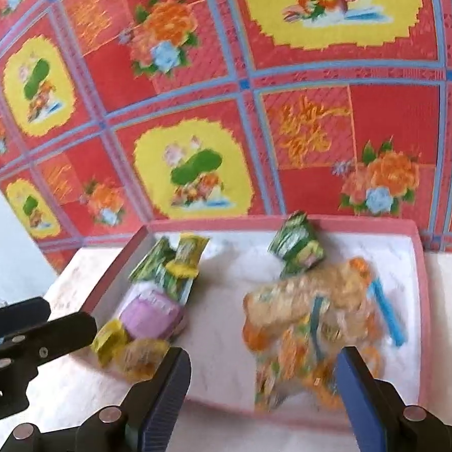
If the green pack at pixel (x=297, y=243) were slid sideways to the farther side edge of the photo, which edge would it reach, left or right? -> Left.
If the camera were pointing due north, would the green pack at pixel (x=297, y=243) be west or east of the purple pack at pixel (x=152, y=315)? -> East.
